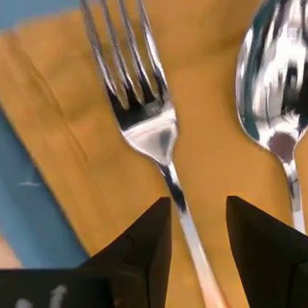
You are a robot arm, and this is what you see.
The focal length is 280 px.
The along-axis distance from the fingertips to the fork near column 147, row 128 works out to 20 millimeters.
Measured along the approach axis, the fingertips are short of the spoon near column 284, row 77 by 25 millimeters.
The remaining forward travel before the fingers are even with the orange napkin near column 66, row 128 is 20 millimeters.
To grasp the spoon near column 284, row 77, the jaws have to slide right.
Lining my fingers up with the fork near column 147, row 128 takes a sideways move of 20 millimeters left.
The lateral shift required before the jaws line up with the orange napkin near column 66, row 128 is 56 millimeters left.
